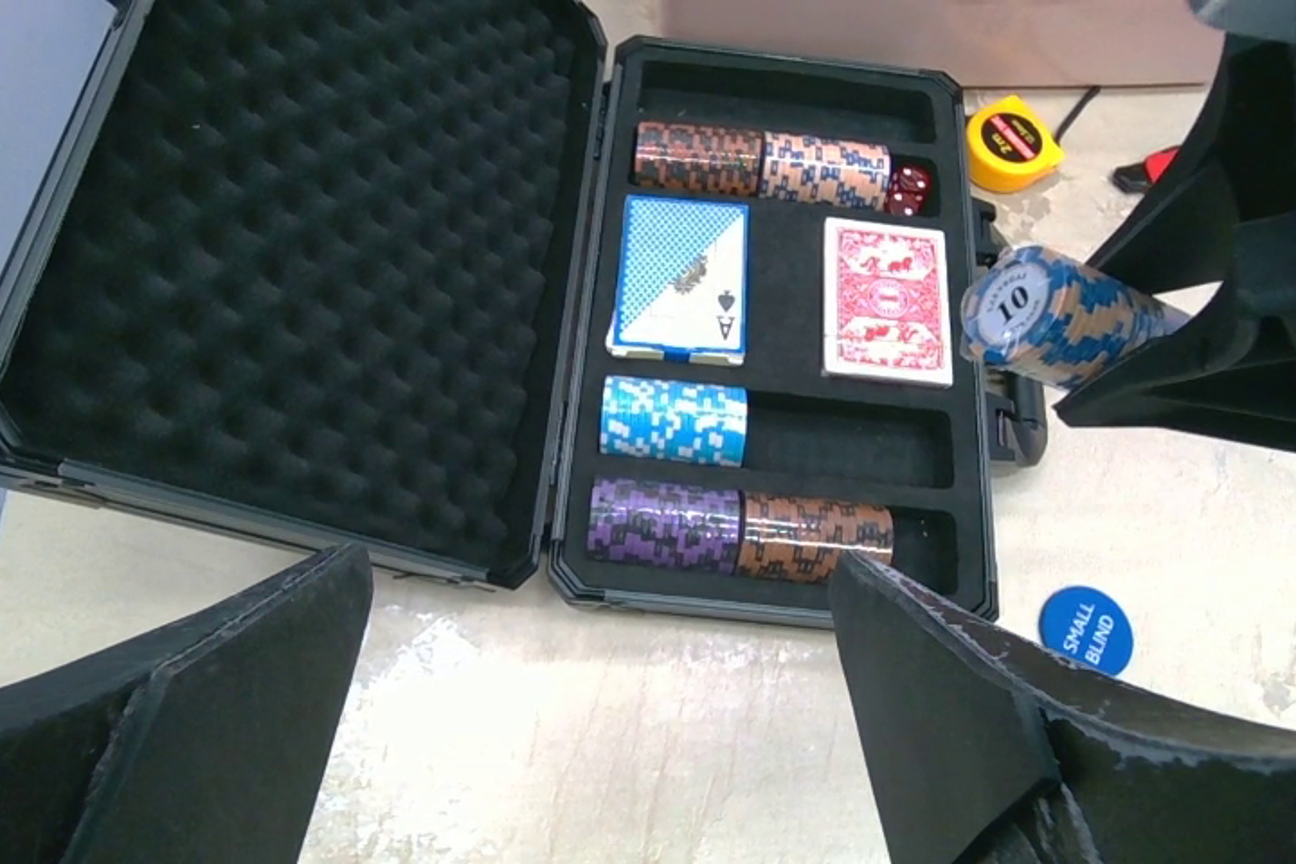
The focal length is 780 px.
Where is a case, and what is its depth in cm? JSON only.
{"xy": [276, 364], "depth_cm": 29.8}
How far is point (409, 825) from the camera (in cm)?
36.0
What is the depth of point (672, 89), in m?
0.47
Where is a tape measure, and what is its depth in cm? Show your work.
Position in the image: (1012, 148)
Edges: (986, 106), (1027, 186)
Size in the image = sqrt((1027 - 986)^2 + (186 - 106)^2) = 90 px
Actual size ≈ 6.0 cm
Distance = focal length * actual size / size in the image = 780 * 6.0 / 90 = 52.0 cm
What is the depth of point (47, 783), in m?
0.07
